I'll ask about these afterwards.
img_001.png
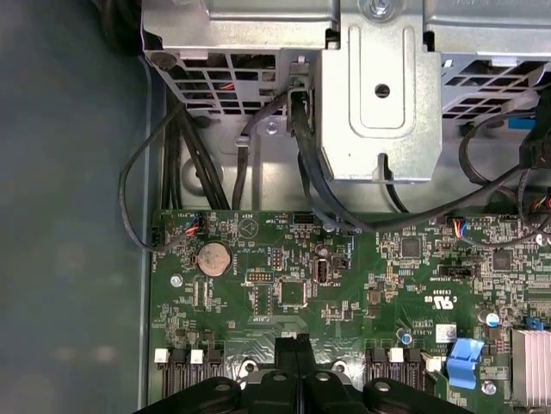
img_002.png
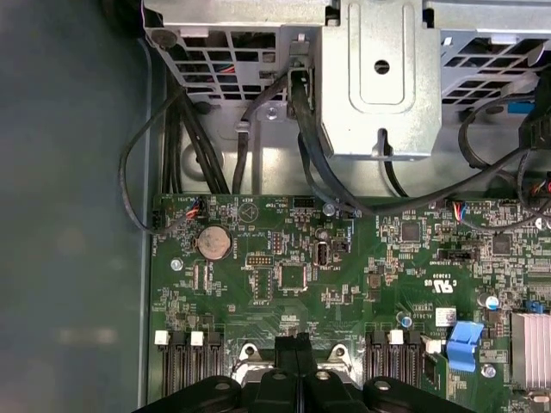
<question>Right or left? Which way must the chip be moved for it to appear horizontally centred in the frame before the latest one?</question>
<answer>Left.</answer>
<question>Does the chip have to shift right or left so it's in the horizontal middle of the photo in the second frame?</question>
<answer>Left.</answer>
